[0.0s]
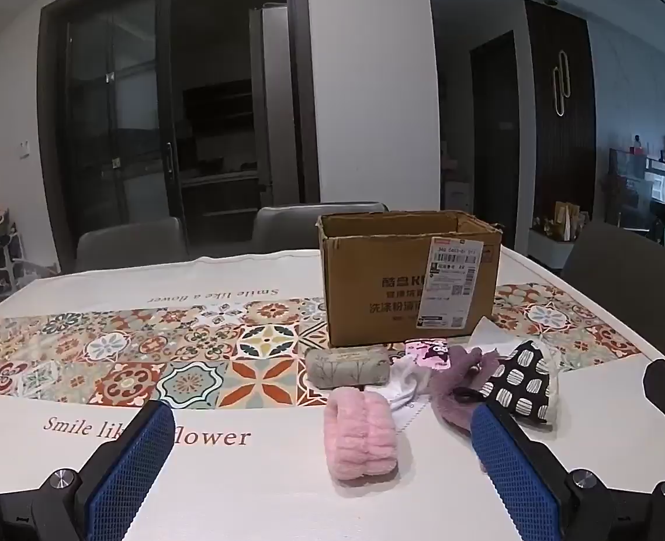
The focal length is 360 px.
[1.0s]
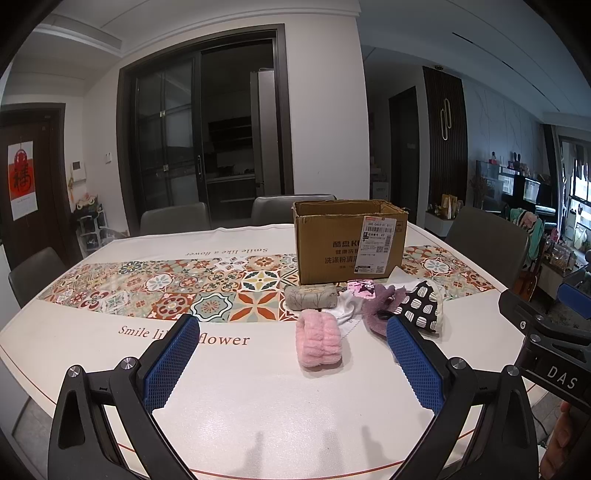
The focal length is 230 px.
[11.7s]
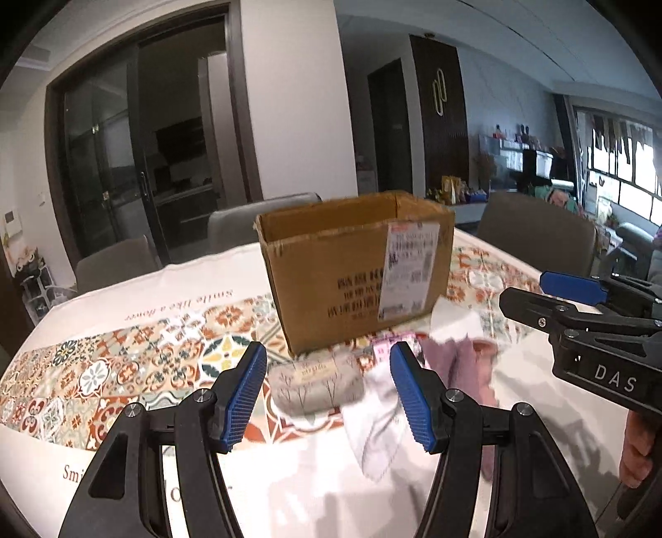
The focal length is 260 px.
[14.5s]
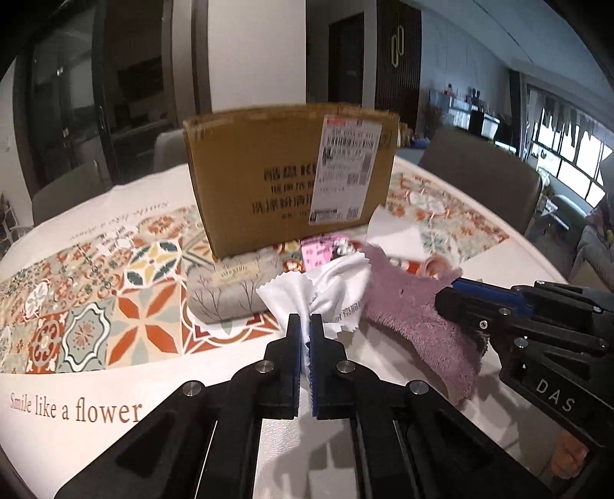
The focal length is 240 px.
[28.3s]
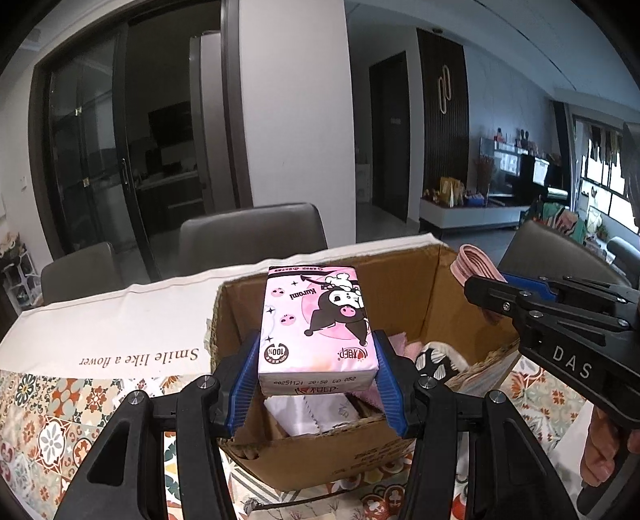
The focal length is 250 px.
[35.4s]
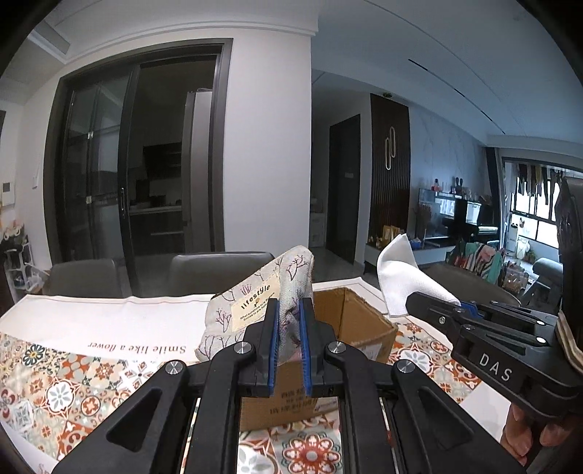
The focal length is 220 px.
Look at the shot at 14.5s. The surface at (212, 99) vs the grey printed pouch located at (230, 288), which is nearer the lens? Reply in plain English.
The grey printed pouch located at (230, 288), I think.
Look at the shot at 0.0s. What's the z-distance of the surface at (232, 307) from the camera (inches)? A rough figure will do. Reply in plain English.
Maybe 24 in.
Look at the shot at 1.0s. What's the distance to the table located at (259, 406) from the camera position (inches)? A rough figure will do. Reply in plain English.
9 in from the camera.
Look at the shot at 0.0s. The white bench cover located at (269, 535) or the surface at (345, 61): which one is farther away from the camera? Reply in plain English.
It's the surface at (345, 61).
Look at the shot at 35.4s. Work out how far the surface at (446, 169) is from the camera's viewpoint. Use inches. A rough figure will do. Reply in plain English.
It's 108 in away.
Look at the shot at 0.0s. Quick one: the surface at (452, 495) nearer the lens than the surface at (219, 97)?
yes
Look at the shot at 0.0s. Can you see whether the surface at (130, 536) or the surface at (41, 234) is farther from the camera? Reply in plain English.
The surface at (41, 234) sits farther back.
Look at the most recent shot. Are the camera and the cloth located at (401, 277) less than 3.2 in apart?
no
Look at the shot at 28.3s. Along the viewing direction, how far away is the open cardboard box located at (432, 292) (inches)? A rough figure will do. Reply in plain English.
The depth is 11 in.
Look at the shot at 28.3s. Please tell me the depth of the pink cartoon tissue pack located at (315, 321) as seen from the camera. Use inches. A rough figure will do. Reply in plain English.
Looks like 4 in.
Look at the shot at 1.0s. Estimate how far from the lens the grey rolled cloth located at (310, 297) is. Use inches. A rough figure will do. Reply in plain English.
Close to 15 in.
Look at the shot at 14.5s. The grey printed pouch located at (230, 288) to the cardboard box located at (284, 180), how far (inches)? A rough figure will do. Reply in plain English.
Somewhere around 5 in.
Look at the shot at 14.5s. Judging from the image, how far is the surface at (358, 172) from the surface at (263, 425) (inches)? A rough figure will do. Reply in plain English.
The distance is about 10 in.
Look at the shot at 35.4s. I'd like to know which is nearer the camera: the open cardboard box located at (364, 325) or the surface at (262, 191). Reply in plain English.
The open cardboard box located at (364, 325) is in front.
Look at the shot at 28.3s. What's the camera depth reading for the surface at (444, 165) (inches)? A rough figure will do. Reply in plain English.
Its depth is about 90 in.
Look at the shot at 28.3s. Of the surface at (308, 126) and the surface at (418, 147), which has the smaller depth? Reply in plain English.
It looks like the surface at (308, 126) is nearer.
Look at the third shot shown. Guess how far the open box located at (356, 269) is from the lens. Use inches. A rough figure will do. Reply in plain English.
That's 11 in.
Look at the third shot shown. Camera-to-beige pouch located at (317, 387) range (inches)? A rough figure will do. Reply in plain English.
Close to 9 in.
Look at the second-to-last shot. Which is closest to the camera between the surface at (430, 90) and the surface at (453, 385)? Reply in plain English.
The closer one is the surface at (453, 385).
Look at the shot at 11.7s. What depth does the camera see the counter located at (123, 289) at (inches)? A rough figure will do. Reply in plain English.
I'd estimate 22 in.
